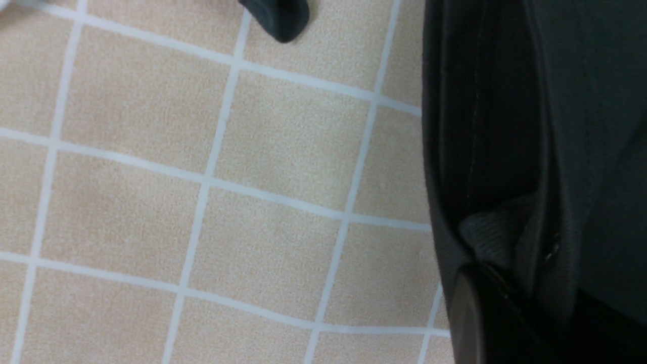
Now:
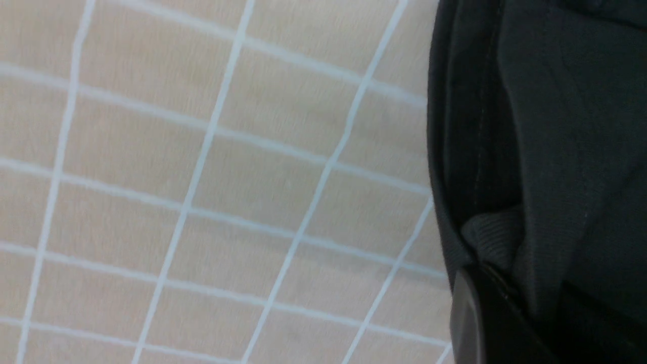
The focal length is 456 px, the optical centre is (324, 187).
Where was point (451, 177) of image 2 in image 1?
moved
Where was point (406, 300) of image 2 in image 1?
out of view
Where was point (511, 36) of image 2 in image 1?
out of view
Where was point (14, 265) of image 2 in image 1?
out of view
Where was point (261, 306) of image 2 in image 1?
out of view
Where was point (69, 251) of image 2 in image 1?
out of view
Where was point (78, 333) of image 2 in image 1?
out of view
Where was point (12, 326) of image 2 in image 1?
out of view
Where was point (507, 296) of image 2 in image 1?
on the gripper
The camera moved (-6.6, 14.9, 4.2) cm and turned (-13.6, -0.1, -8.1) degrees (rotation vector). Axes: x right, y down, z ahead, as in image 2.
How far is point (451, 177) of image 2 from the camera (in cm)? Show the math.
Same point in image 1: it moved, so can't triangulate
Depth by eye ≈ 16.4 cm
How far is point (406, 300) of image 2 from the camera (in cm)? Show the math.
Same point in image 1: out of view, so can't triangulate
Depth by eye ≈ 21.7 cm
